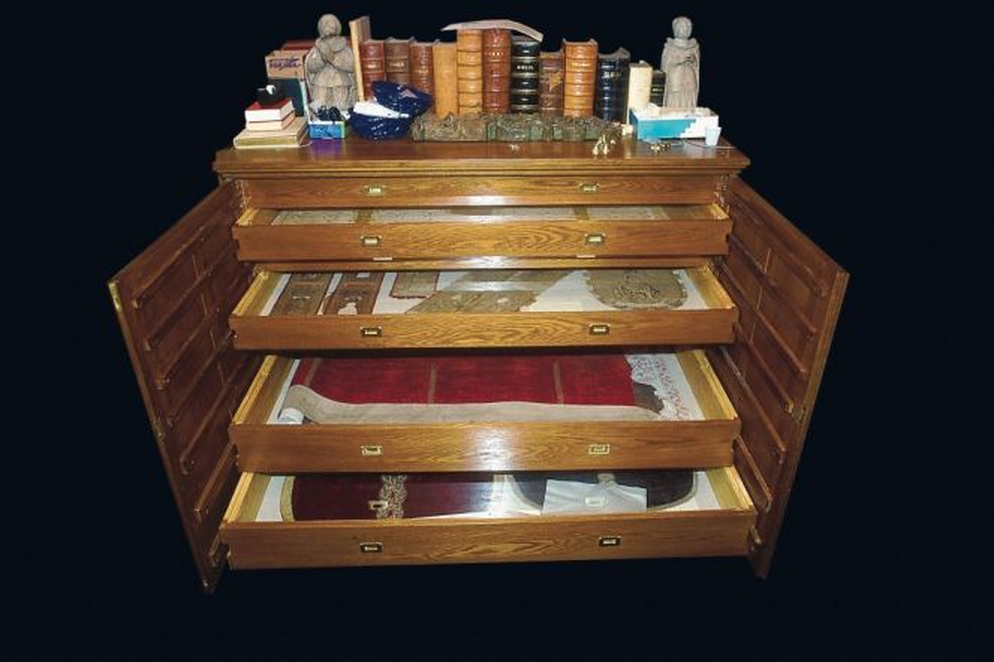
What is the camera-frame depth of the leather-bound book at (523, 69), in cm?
269.9
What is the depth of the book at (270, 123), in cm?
253.5
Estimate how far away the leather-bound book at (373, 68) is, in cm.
268.2
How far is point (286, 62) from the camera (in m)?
2.658
